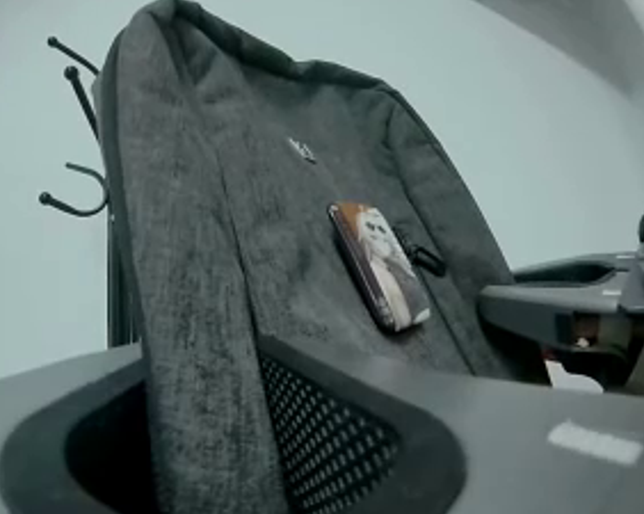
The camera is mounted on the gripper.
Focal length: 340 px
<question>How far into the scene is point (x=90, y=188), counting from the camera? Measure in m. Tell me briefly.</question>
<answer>The distance between the lens and point (x=90, y=188) is 0.741 meters.</answer>
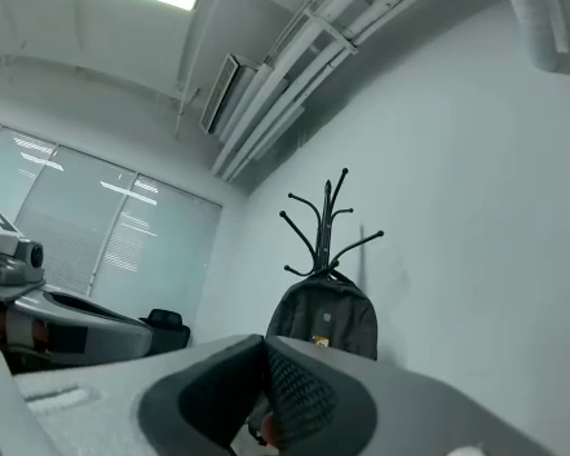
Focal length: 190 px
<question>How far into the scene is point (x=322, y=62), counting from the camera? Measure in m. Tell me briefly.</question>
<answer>The distance between the lens and point (x=322, y=62) is 1.156 meters.</answer>
